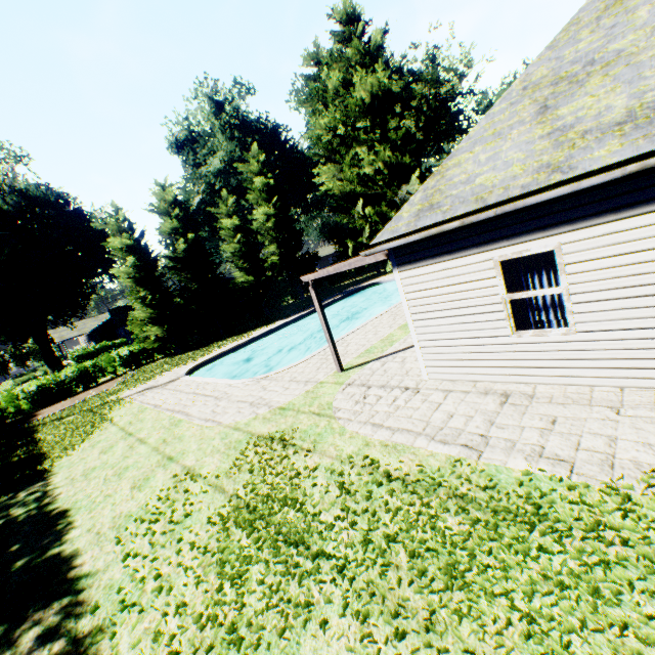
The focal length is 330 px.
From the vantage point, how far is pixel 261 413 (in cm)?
920

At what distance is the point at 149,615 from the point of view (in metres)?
4.11

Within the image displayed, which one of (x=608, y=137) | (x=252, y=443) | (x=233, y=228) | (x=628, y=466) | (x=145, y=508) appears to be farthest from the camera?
(x=233, y=228)

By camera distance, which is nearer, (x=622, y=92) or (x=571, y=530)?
(x=571, y=530)

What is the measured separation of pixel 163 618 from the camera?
4012 mm

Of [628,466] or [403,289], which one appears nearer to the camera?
[628,466]

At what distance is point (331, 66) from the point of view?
1198 inches

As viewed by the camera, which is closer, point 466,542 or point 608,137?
point 466,542

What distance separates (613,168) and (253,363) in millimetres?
20788

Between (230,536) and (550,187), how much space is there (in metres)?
7.09

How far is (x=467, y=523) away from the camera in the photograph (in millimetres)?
3904

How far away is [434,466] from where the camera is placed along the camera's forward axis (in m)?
5.02

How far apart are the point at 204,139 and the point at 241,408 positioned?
3976 cm

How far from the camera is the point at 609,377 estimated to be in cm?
542

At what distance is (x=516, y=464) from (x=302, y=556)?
124 inches

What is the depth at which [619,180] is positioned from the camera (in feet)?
14.8

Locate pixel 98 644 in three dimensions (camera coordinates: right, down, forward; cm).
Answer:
(-277, 383, 396)

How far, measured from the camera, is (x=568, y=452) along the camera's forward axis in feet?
14.6

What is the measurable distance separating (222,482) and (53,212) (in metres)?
43.9

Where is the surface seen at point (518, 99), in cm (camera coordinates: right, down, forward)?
(368, -439, 632)

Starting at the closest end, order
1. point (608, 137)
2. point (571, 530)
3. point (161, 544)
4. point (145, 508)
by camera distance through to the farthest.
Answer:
point (571, 530) < point (608, 137) < point (161, 544) < point (145, 508)

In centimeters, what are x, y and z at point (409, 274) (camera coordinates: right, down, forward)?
(181, -116, 719)

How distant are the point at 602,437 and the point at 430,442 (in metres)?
2.34
